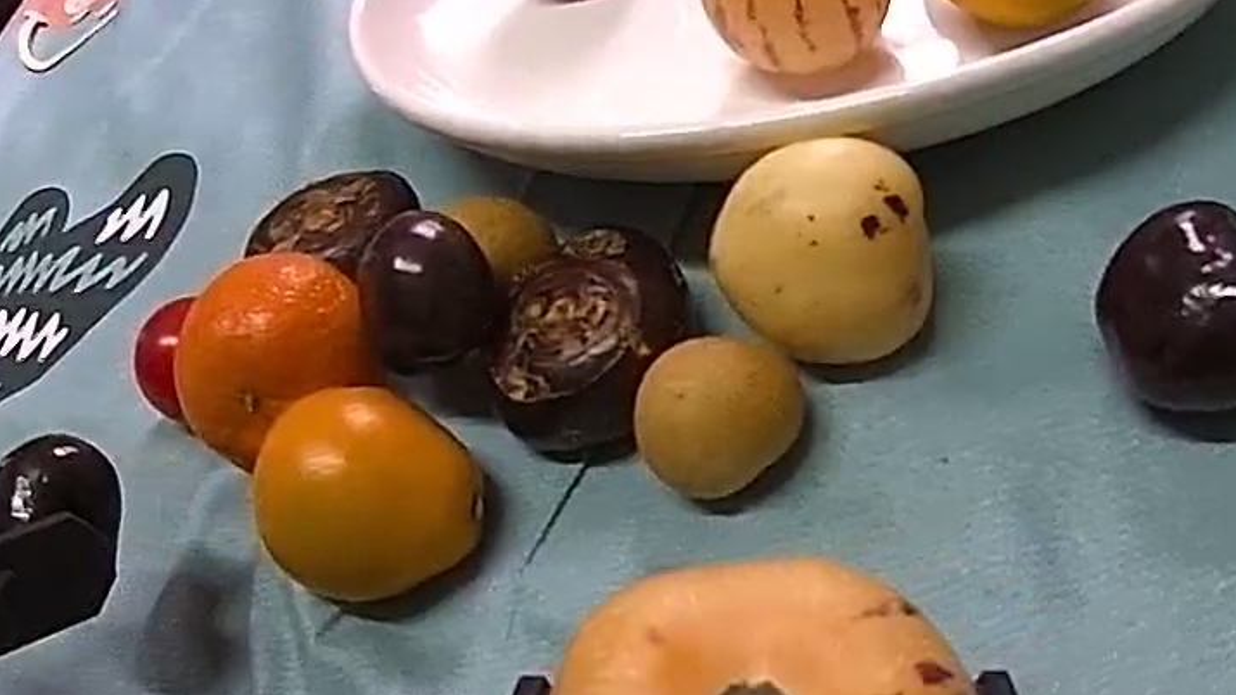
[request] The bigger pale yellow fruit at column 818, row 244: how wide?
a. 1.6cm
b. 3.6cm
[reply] b
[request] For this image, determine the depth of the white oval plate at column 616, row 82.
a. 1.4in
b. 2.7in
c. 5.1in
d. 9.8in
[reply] d
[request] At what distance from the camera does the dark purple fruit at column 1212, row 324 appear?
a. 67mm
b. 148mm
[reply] b
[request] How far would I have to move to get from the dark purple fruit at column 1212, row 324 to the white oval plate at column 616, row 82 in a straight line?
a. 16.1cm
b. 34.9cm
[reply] a
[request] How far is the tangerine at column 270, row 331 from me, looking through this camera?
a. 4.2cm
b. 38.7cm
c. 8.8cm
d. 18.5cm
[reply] d
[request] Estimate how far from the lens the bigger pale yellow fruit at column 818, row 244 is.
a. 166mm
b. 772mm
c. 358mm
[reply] a
